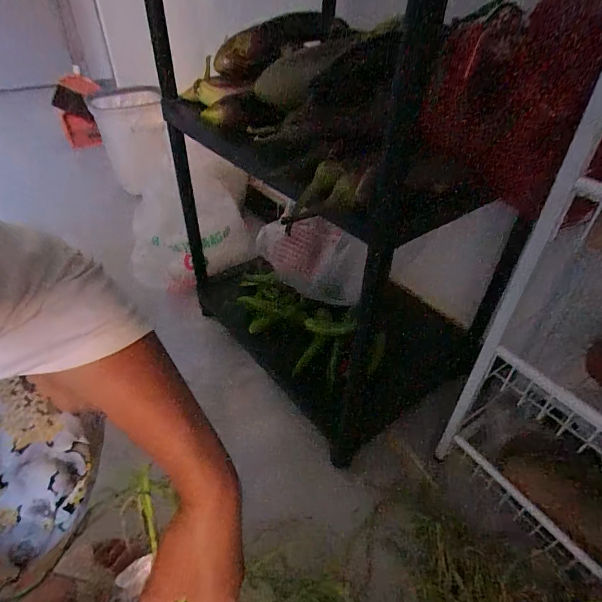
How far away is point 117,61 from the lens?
1873 mm

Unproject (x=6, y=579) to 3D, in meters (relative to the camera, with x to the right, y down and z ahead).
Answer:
(-0.217, 0.206, 0.295)

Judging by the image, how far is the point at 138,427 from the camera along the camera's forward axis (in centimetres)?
28.0

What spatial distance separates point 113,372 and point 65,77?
2.08 m

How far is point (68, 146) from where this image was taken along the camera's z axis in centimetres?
175.3

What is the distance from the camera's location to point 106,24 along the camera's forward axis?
1816 millimetres

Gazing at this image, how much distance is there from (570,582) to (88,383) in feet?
1.97

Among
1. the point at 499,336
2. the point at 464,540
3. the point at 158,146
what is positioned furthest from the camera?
the point at 158,146

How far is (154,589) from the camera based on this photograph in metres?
0.28

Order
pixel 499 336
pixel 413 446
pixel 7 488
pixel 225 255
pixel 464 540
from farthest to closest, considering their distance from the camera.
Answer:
1. pixel 225 255
2. pixel 413 446
3. pixel 464 540
4. pixel 499 336
5. pixel 7 488

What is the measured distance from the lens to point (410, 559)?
57.2 centimetres

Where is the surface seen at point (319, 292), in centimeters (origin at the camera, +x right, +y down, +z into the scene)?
(3.5, -1.7, 77.5)

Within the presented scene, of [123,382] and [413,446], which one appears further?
[413,446]

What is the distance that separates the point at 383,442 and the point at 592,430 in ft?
1.13

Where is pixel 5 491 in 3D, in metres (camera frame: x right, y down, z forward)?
(-0.194, 0.125, 0.262)

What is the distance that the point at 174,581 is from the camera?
0.28m

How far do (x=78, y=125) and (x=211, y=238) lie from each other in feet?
4.24

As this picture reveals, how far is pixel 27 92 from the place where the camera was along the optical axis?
1846 millimetres

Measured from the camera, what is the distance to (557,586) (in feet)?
1.63

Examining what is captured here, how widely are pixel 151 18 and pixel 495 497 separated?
856 millimetres

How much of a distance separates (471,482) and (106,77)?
7.733ft

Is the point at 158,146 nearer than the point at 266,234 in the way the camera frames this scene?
No

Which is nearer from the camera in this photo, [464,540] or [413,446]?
[464,540]
